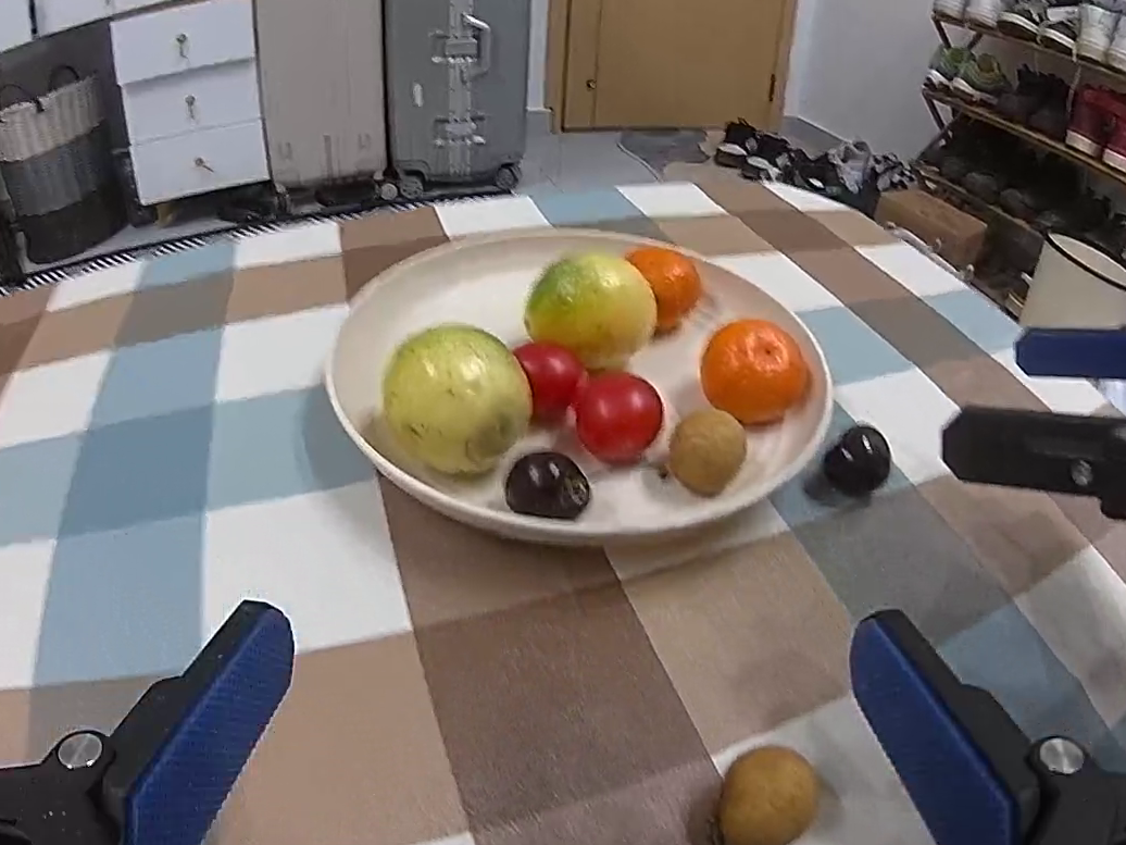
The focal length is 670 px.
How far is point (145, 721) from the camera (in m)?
0.067
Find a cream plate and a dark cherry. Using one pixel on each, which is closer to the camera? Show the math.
Cream plate: at (482, 280), depth ≈ 32.4 cm
Dark cherry: at (542, 485), depth ≈ 20.1 cm
Comparison: 20.1 < 32.4
Closer: dark cherry
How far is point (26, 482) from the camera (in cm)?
21.4
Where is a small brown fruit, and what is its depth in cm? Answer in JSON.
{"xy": [765, 809], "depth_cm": 12.8}
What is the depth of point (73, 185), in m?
1.260
